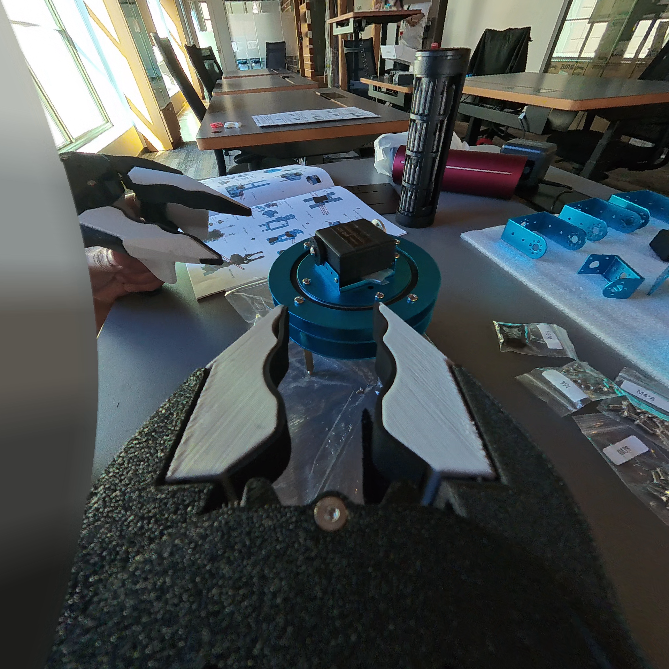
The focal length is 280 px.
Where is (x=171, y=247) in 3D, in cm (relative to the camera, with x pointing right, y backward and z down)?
(-11.7, -20.1, -6.3)

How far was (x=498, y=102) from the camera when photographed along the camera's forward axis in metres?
1.592

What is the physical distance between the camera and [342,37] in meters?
4.116

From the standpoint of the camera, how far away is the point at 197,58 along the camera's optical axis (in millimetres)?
2134

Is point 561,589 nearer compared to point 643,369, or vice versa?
point 561,589

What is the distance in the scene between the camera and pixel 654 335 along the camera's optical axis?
238 mm

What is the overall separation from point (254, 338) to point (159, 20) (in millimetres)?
7320

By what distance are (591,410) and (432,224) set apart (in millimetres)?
301

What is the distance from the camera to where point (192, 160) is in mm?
3486

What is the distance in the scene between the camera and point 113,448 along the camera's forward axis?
0.192 metres

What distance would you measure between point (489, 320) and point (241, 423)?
259 millimetres

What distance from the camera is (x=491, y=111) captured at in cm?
150.8

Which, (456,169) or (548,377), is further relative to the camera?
(456,169)

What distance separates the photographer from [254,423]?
7.3 cm

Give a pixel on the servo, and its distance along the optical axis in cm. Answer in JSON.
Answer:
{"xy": [354, 250], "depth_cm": 16.8}

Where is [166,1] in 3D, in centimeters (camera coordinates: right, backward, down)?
(-282.4, -470.5, -558.1)

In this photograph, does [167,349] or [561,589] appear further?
[167,349]

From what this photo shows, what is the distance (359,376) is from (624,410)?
18.4 centimetres
